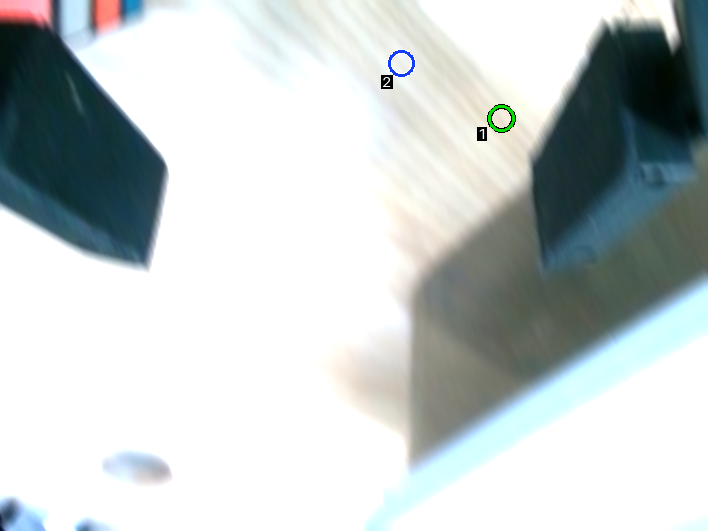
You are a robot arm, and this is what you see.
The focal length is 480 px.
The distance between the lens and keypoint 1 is 0.198m.
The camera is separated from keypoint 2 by 0.187m.
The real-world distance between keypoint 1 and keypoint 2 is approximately 0.048m.
